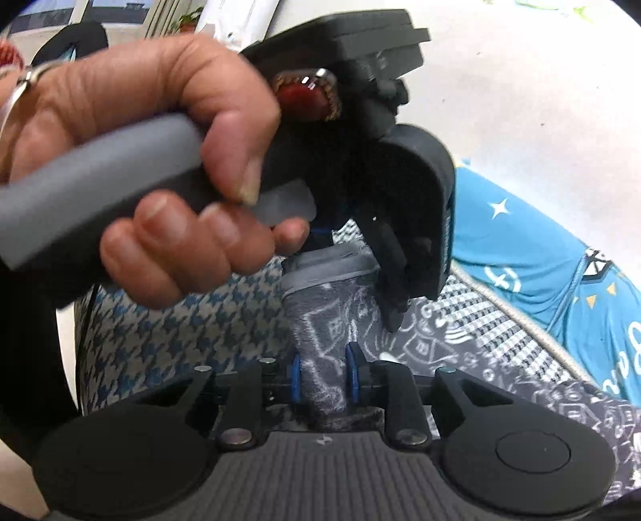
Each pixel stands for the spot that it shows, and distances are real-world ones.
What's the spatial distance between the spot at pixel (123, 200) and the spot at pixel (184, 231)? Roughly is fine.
0.02 m

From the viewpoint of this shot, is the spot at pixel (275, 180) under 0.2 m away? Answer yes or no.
yes

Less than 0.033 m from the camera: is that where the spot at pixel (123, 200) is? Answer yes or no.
no

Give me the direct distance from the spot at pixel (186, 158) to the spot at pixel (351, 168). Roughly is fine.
0.07 m

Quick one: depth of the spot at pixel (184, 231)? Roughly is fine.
0.08 m

